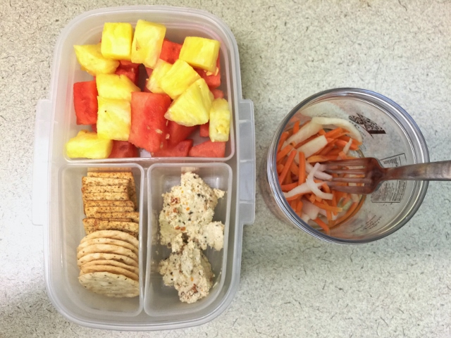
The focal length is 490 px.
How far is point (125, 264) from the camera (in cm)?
35.3
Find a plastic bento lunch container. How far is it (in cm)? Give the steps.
Location: (148, 183)
Opposite edges: (134, 329), (145, 5)
Apparent size = √((145 - 134)² + (329 - 5)²) = 324 px
True size ≈ 24.2 cm
Depth = focal length × true size / apparent size = 490 × 24.2 / 324 = 36.6 cm
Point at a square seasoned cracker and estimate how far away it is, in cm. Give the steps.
Location: (110, 226)
Opposite edges: (83, 224), (139, 228)
Apparent size = √((139 - 83)² + (228 - 224)²) = 56 px
True size ≈ 4.1 cm
Depth = focal length × true size / apparent size = 490 × 4.1 / 56 = 35.9 cm
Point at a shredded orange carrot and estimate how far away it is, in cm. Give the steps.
Location: (287, 165)
Opposite edges: (280, 184), (292, 148)
Apparent size = √((292 - 280)² + (184 - 148)²) = 38 px
True size ≈ 2.7 cm
Depth = focal length × true size / apparent size = 490 × 2.7 / 38 = 34.8 cm
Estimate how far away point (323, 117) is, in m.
0.354
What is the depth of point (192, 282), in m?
0.359
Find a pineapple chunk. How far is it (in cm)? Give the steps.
Location: (147, 43)
Opposite edges: (144, 65), (151, 22)
Apparent size = √((151 - 144)² + (65 - 22)²) = 44 px
True size ≈ 3.0 cm
Depth = focal length × true size / apparent size = 490 × 3.0 / 44 = 33.4 cm
